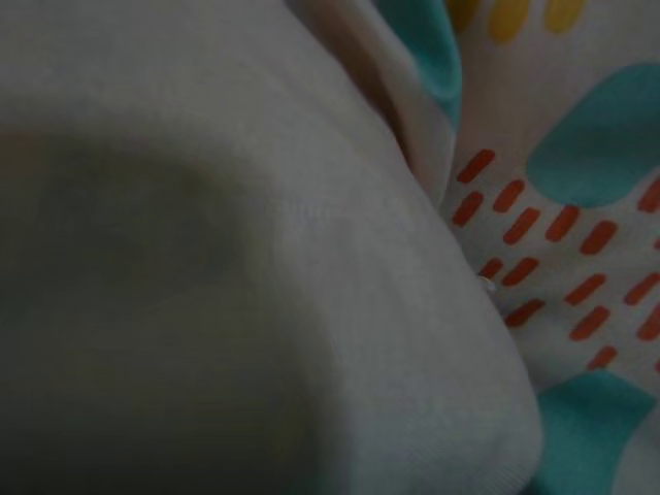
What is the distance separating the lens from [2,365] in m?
0.074

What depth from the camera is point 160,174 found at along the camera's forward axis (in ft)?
0.256

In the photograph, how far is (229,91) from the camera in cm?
8.1

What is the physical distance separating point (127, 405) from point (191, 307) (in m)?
0.021

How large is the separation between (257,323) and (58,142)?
4.8 centimetres

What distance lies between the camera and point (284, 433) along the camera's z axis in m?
0.081

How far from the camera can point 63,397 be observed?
0.248ft

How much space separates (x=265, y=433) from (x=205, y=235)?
4.0cm

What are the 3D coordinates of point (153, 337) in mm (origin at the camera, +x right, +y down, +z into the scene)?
(-34, 17, 78)

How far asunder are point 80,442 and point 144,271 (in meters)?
0.033

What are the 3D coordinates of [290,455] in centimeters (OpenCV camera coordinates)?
(-0.8, 4.1, 8.1)

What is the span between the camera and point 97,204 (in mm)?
79

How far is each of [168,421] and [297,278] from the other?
0.035 m

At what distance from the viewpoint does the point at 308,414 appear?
0.080 meters

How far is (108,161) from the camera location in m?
0.077

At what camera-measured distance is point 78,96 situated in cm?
7.4

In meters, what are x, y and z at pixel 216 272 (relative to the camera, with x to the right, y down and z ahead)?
(-0.022, 0.005, 0.079)

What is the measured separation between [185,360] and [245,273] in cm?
2.0
